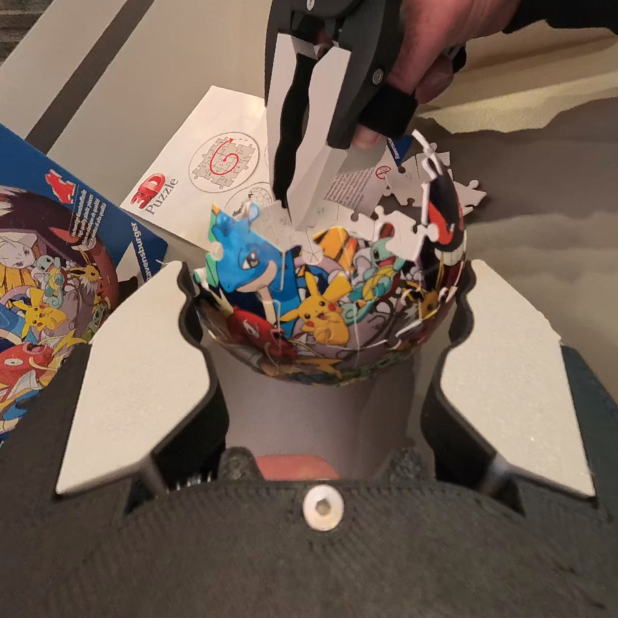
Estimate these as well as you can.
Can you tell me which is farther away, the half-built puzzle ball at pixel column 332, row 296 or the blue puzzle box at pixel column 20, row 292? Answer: I'd go with the blue puzzle box.
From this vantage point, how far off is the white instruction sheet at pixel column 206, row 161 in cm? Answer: Somewhere near 27.9cm.
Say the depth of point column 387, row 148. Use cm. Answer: It's about 23.2cm away.
